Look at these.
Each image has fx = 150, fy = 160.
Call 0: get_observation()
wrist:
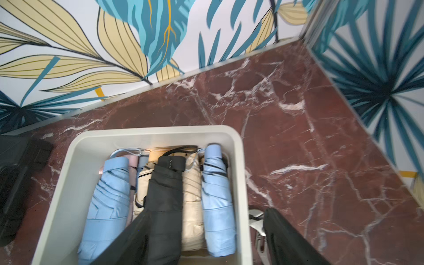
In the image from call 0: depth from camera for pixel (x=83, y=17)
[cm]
About 28.0 centimetres.
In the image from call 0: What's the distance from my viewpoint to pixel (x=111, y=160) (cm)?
About 25.1 centimetres.
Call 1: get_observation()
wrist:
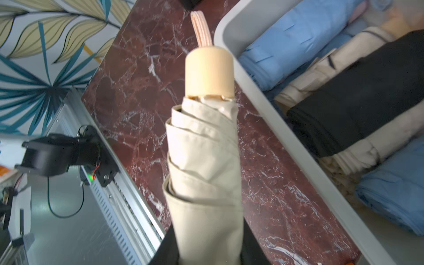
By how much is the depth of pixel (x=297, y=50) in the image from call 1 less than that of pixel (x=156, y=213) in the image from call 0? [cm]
3.4 centimetres.
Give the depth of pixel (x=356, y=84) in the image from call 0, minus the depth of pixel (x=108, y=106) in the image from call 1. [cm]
-13.4 centimetres.
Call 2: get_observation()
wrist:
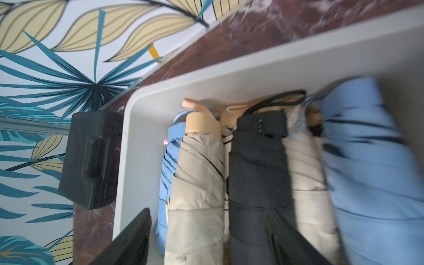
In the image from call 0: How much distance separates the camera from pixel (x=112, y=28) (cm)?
About 30.4 centimetres.
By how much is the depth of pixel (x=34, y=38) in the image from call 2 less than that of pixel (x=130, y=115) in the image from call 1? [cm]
13.6 centimetres.
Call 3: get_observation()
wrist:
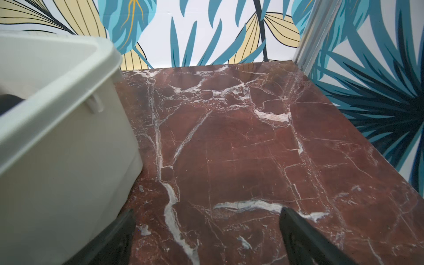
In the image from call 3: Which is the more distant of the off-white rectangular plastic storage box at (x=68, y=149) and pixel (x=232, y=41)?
Pixel (x=232, y=41).
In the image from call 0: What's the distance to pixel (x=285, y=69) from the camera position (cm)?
About 38.0 centimetres.
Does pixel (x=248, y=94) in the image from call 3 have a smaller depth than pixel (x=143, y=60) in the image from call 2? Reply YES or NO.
YES.
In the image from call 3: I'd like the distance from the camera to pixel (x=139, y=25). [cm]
About 34.8 centimetres.
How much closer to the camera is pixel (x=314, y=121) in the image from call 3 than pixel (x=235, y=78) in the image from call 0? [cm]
12.0 centimetres.
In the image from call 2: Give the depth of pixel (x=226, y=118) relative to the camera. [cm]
About 21.0 centimetres.
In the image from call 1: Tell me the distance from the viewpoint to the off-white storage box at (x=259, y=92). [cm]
About 15.7 centimetres.
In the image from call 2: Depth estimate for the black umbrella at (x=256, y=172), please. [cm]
About 14.1 centimetres.
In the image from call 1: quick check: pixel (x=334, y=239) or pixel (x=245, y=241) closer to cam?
Pixel (x=245, y=241).
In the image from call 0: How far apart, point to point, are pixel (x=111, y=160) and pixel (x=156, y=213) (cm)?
About 11.3 centimetres.
